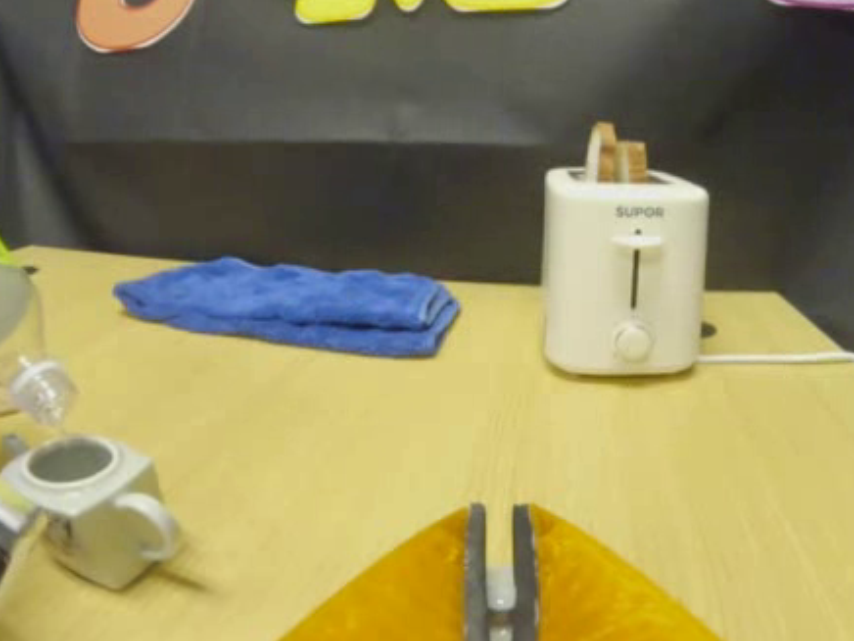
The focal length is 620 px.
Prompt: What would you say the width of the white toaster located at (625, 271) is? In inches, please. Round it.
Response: 5in

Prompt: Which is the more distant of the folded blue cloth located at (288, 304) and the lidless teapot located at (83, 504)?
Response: the folded blue cloth

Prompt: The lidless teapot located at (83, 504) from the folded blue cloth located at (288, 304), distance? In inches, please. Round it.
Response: 16in

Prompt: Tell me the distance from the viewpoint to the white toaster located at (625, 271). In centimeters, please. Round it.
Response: 46cm

